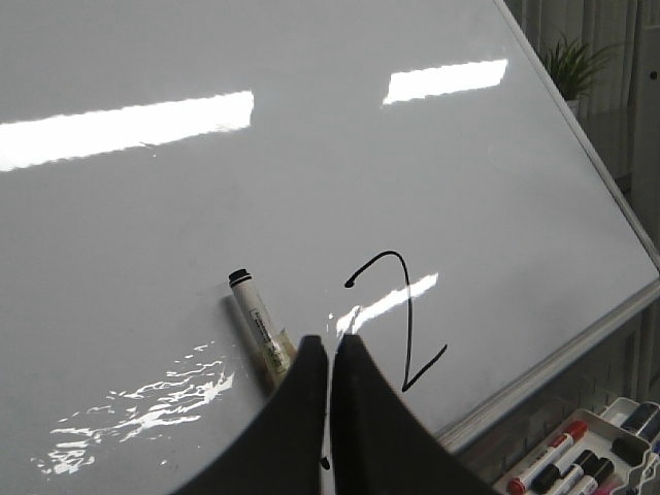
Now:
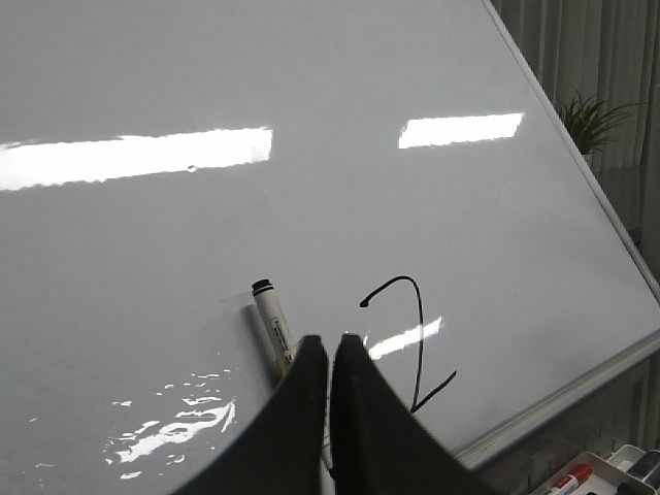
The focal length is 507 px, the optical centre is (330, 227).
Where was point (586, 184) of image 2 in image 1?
[574, 137]
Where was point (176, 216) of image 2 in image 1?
[142, 206]
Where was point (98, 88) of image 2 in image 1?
[44, 71]
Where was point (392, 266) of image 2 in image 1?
[376, 242]
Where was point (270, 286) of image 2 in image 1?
[248, 275]
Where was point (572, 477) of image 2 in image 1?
[568, 436]
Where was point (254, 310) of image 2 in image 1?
[233, 302]
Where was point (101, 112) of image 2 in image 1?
[49, 98]
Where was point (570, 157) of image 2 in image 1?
[555, 107]
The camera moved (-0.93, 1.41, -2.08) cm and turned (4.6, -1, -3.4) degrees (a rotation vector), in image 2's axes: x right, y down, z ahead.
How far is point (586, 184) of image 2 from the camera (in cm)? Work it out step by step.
In image 1: (574, 137)
Lens distortion: small
With the camera's turn undone = (574, 137) rotated by (-4.6, 1, 3.4) degrees = (586, 193)
Disparity in y = 193 - 184 = 9 px, too small to triangulate
Depth by eye ≈ 67.8 cm
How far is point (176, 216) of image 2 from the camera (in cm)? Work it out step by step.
In image 1: (142, 206)
Lens distortion: small
With the camera's turn undone = (142, 206) rotated by (-4.6, 1, 3.4) degrees = (153, 236)
Disparity in x = 153 - 176 = -23 px
Pixels from centre = 153 - 330 = -177 px
Depth = (focal length × move right - pixels from centre × move ahead) / disparity = (507 × (-0.93) - (-177) × (-2.08)) / (-23) = (-471.51 - 368.16) / (-23) = -839.67 / (-23) = 36.5 cm
